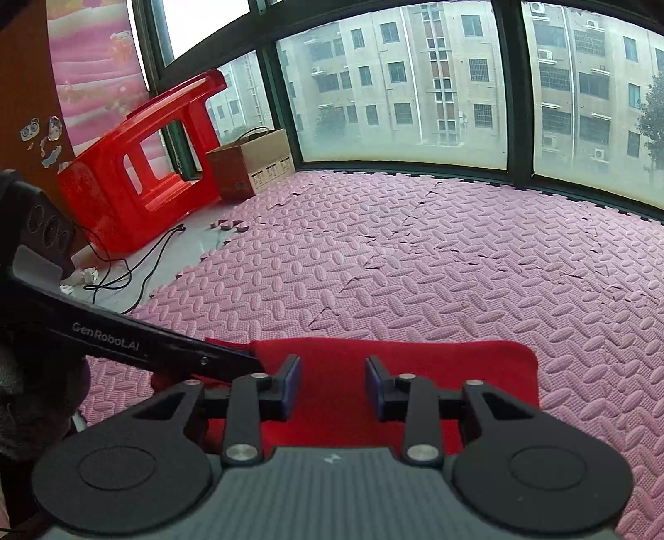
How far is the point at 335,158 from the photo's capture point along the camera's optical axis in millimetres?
786

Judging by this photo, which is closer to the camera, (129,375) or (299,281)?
(129,375)

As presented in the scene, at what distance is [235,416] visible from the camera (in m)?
0.07

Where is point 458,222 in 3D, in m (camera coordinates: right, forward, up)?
(0.188, 0.425, 0.098)

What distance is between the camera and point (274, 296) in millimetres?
358

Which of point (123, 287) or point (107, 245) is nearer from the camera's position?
point (123, 287)

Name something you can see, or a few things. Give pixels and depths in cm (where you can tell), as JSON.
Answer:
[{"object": "red plastic stool", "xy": [140, 165], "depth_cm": 85.5}, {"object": "black cable", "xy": [137, 266]}, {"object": "cardboard box", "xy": [253, 162], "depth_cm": 69.0}, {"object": "red garment", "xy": [394, 366]}]

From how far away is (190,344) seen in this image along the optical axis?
0.490 feet

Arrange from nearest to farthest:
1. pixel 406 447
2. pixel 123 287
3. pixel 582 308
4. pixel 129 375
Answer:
pixel 406 447
pixel 582 308
pixel 129 375
pixel 123 287

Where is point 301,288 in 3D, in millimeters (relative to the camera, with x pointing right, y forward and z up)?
(-35, 361, 0)

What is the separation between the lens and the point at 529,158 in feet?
1.57

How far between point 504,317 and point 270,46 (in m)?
0.83

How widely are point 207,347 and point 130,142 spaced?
0.65 meters

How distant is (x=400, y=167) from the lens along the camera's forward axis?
2.188 feet

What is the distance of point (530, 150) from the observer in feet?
1.54

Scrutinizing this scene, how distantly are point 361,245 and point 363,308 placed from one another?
0.13 m

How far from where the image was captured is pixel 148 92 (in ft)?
2.97

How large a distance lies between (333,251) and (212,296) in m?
0.17
